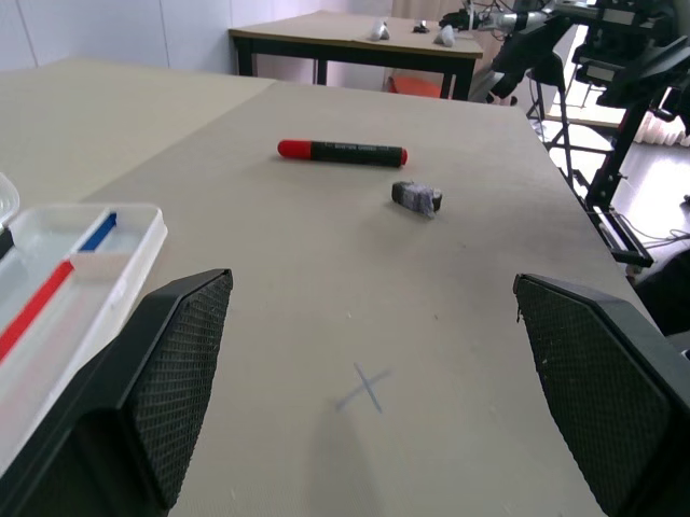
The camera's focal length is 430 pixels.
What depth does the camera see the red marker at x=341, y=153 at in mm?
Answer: Estimated at 418 mm.
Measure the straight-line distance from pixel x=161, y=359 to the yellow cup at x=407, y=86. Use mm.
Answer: There isn't a yellow cup in this view.
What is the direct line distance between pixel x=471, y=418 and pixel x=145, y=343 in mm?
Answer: Best guess: 146 mm.
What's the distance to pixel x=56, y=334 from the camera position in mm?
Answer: 196 mm, roughly.
